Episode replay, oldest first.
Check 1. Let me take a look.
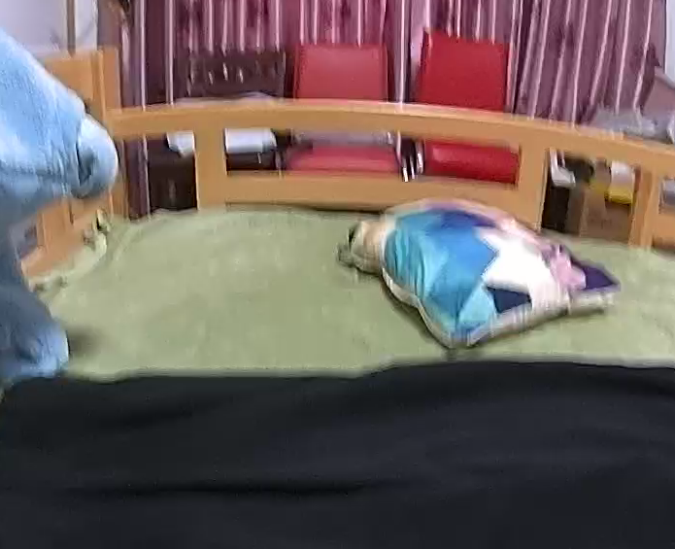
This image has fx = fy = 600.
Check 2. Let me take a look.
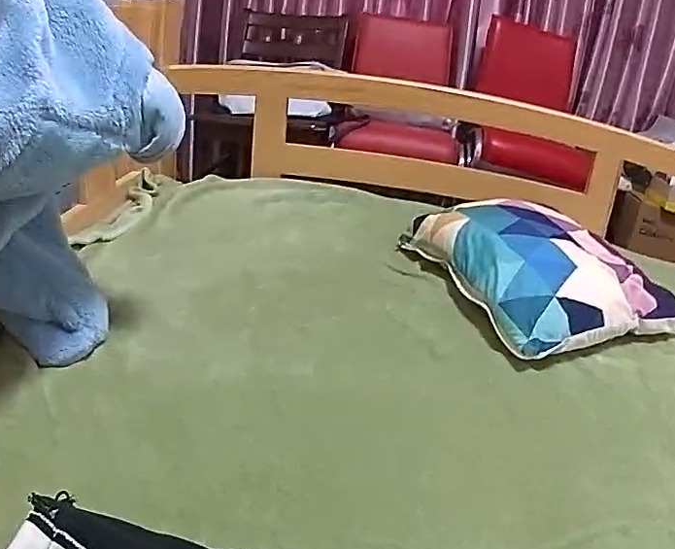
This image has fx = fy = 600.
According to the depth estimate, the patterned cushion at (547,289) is 72.8 cm from the camera.
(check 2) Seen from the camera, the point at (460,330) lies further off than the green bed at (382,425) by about 20.3 cm.
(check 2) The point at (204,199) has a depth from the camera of 108.7 cm.
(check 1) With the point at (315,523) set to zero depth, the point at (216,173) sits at 78.8 cm.
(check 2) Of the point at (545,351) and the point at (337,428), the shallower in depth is the point at (337,428).
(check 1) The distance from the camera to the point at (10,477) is 46.4 cm.
